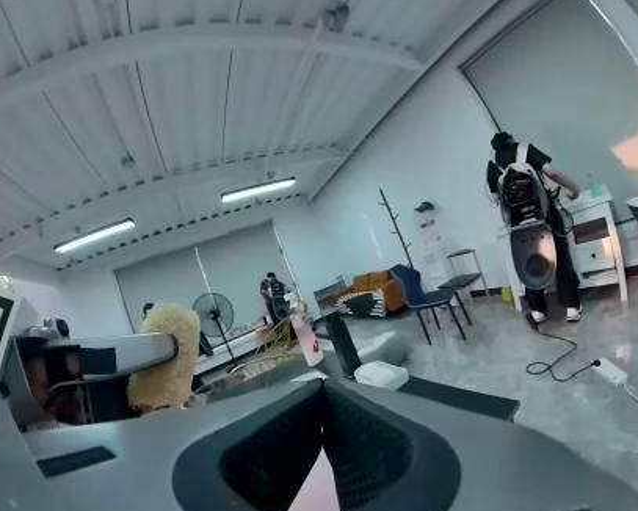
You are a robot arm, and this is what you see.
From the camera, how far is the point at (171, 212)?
12.1 ft

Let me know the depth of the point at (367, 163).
12.0 ft

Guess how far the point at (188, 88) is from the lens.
5.6 ft

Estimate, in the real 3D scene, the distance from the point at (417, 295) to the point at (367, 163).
7.8 ft

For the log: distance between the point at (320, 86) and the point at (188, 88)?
4.5 ft

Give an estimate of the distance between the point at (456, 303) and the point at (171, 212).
14.8 ft

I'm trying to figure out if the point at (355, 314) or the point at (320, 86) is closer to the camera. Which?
the point at (320, 86)

